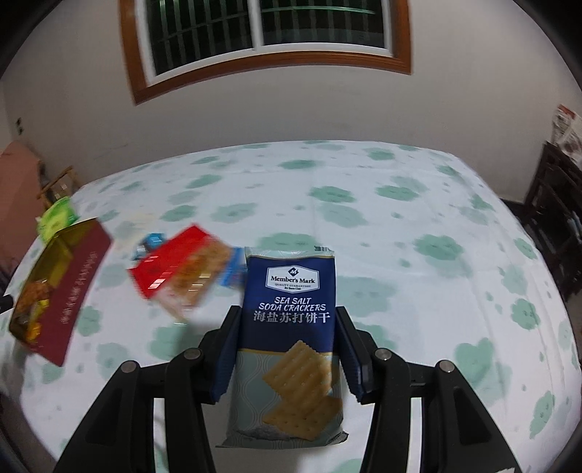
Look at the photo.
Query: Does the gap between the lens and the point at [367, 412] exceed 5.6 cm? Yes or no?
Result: Yes
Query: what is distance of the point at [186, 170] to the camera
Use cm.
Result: Depth: 43.7 cm.
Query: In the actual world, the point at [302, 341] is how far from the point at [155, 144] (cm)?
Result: Approximately 145.6 cm.
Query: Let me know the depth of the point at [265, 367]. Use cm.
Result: It's 9.1 cm away.
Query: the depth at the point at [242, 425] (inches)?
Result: Approximately 2.8 in.
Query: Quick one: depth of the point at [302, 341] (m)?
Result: The depth is 0.098 m.
